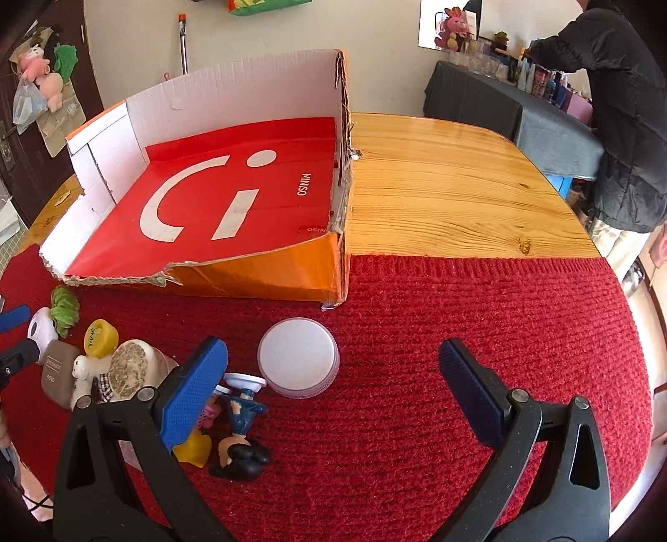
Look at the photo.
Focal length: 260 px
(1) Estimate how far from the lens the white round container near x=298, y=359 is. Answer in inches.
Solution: 4.4 in
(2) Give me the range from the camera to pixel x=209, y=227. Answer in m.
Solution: 0.180 m
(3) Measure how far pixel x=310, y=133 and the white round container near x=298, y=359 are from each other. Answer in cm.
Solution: 23.4 cm
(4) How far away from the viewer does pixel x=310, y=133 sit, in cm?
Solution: 25.3 cm
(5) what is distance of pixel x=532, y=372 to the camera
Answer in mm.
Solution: 105 mm
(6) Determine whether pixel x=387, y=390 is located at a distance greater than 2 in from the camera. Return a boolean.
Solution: true
